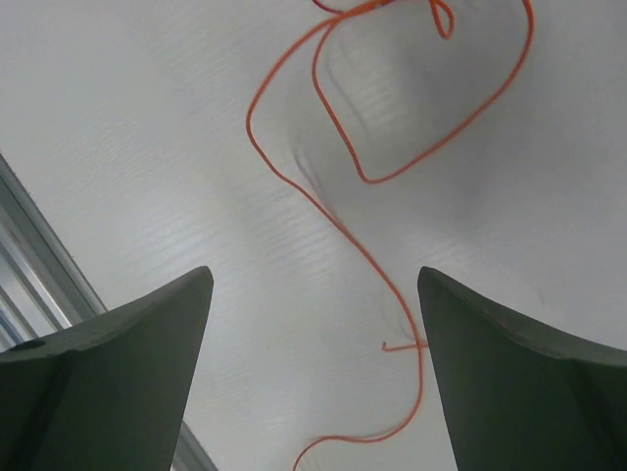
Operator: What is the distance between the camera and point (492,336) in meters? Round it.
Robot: approximately 0.09 m
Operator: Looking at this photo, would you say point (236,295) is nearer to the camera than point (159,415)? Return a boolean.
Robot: false
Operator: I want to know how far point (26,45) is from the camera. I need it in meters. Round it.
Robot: approximately 0.22 m
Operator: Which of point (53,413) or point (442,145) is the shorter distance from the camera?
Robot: point (53,413)
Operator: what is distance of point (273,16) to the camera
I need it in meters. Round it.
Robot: approximately 0.18 m
